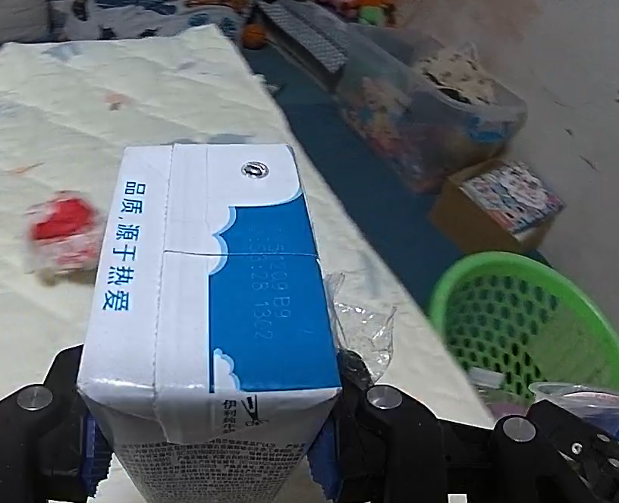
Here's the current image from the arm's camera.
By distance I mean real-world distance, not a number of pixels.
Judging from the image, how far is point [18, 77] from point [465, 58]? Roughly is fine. 95cm.
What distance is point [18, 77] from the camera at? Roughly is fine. 40cm.
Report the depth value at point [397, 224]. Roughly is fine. 95cm.
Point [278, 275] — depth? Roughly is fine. 9cm.
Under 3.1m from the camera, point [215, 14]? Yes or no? Yes.
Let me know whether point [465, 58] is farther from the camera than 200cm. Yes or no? No.
